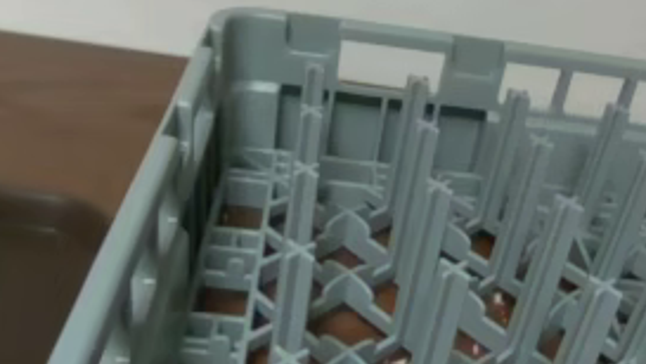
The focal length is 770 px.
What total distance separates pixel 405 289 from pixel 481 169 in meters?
0.135

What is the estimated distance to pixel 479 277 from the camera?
39.8cm

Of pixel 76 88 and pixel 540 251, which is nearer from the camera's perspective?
pixel 540 251

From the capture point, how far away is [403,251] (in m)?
0.379

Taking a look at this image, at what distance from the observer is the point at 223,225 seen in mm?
409

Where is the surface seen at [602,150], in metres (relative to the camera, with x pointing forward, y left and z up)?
(0.435, -0.160, 0.018)

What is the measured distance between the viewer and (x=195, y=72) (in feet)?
1.154

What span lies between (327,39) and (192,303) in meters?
0.174

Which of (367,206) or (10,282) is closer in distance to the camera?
(10,282)

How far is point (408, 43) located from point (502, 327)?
0.545ft

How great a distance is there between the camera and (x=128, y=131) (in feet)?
1.645

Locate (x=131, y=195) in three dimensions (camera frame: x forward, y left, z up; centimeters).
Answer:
(25.6, 6.3, -0.4)

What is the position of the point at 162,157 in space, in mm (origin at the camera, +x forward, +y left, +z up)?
(281, 58, 9)

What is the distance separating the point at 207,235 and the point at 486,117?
0.588ft

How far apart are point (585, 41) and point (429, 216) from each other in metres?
0.338

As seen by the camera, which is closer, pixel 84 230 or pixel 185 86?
pixel 185 86

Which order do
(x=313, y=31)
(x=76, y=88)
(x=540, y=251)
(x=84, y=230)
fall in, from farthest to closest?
(x=76, y=88) → (x=313, y=31) → (x=84, y=230) → (x=540, y=251)

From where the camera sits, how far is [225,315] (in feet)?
1.129

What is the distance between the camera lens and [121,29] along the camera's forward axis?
24.10 inches

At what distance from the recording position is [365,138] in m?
0.465

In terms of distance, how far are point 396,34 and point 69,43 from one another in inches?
11.79

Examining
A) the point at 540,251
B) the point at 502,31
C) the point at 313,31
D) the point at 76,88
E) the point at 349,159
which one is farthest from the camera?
the point at 502,31

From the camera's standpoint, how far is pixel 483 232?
43.6 cm
